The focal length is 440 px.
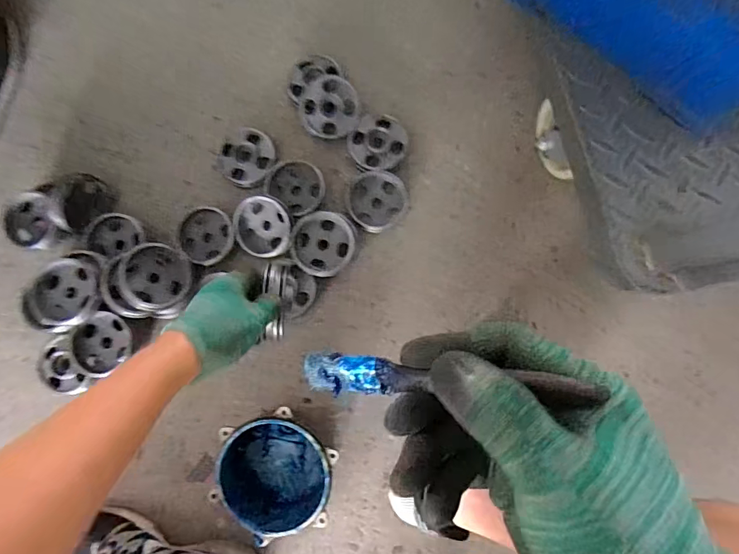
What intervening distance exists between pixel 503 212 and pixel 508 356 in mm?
508

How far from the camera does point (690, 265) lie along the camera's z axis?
47.4 centimetres

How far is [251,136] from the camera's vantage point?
0.67 meters

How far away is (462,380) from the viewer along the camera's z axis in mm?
182

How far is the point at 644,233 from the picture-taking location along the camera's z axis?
1.604 feet

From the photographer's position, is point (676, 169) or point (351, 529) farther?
point (351, 529)

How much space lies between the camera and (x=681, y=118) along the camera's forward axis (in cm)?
48.1

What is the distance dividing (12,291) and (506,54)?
0.88 m

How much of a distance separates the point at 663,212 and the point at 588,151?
98 mm

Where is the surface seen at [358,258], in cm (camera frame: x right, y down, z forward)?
(-1.8, -2.8, 64.8)

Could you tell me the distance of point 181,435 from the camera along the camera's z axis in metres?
0.63

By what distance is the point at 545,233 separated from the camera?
26.27 inches

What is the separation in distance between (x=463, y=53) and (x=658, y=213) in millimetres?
366

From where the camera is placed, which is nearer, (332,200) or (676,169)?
(676,169)

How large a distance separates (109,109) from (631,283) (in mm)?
753

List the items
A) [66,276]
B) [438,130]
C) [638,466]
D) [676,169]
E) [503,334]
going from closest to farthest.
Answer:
[638,466], [503,334], [676,169], [66,276], [438,130]

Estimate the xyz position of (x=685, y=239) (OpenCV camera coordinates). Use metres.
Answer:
(0.320, -0.038, 0.484)

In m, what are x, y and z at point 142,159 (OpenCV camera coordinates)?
(-0.366, -0.189, 0.674)

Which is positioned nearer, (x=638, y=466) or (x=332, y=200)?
(x=638, y=466)

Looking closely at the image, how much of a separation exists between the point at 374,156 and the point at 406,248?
144 mm

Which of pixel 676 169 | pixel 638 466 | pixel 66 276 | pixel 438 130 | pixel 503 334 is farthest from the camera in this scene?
pixel 438 130

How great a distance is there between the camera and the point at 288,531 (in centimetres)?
54.0

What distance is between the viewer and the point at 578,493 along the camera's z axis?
6.18 inches
